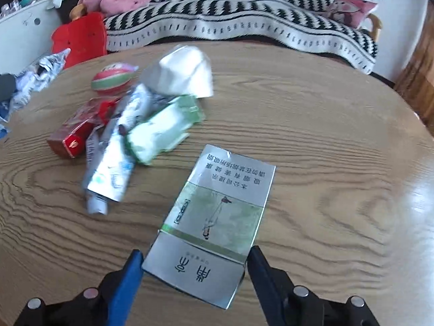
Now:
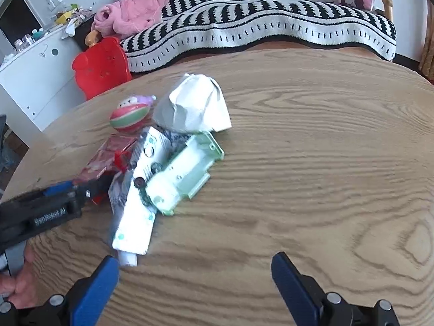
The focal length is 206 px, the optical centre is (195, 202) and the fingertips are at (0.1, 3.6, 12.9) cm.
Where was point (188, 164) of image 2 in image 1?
[167, 124]
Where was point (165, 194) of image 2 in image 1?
[145, 145]
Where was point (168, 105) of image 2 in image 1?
[156, 69]
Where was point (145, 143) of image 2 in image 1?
[133, 96]
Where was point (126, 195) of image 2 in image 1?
[108, 140]
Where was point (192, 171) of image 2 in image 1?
[170, 130]
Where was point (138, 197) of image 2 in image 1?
[119, 144]
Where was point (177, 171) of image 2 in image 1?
[156, 127]
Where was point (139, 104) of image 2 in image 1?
[123, 69]
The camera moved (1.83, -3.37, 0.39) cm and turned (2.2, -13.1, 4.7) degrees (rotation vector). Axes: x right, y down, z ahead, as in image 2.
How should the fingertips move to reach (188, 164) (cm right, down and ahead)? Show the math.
Same point in image 1: (167, 124)
Lens distortion: too large to triangulate
Depth by eye ≈ 18.0 cm
Right of the camera = (x - centre x) * depth / focal length = (188 - 195) * 18.0 / 206 = -0.6 cm
Down from the camera = (y - centre y) * depth / focal length = (164 - 202) * 18.0 / 206 = -3.3 cm
From the fingertips = (right, down, depth) - fingertips = (-0.6, -3.3, 18.0) - (0.1, 3.6, 12.9) = (-0.7, -6.9, 5.1) cm
Would the fingertips close on that exact spot? no
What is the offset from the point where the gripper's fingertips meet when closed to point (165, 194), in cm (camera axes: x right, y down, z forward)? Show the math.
Same point in image 1: (145, 145)
Lens distortion: small
Corrected for the turn = (145, 145) rotated by (-2.2, 13.1, -4.7) degrees = (189, 157)
Disparity in y = 157 - 194 = -37 px
Pixels from centre = 157 - 202 = -45 px
Depth = (focal length * move down - pixels from centre * move ahead) / disparity = (206 * (-3.37) - (-45) * 0.39) / (-37) = (-694.22 - (-17.55)) / (-37) = -676.67 / (-37) = 18.3 cm
Right of the camera = (x - centre x) * depth / focal length = (165 - 195) * 18.3 / 206 = -2.7 cm
Down from the camera = (y - centre y) * depth / focal length = (194 - 202) * 18.3 / 206 = -0.7 cm
From the fingertips = (right, down, depth) - fingertips = (-2.7, -0.7, 18.3) - (0.1, 3.6, 12.9) = (-2.8, -4.3, 5.4) cm
Would the fingertips close on that exact spot? no
